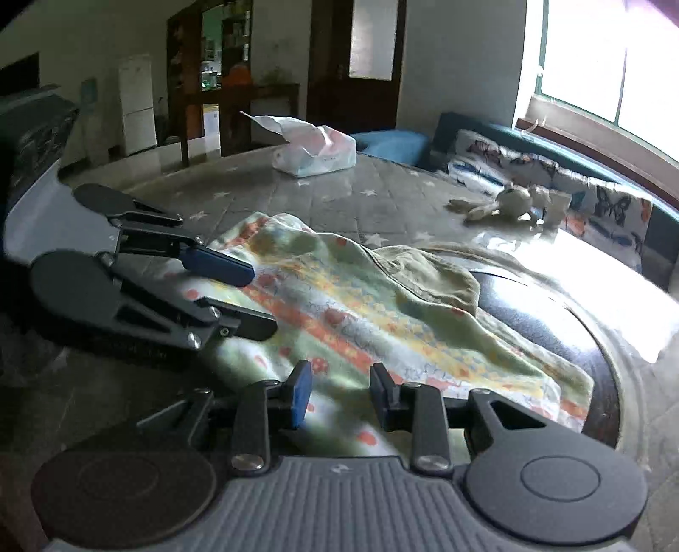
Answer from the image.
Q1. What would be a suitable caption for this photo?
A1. Robot grippers reach for a patterned cloth on a living room table.

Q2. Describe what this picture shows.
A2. Black gripper fingers are positioned around a colourful patterned cloth on a grey star-patterned tabletop, with a tissue pack, a pale soft toy and a blue sofa in the room beyond.

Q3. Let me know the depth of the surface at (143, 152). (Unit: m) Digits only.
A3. 3.36

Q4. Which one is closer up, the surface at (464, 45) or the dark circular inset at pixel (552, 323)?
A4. dark circular inset at pixel (552, 323)

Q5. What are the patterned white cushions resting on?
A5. The patterned white cushions are resting on a blue sofa.

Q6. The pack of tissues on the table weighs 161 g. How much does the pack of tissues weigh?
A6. The pack of tissues weighs 161 g.

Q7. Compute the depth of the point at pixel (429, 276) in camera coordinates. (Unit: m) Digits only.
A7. 0.25

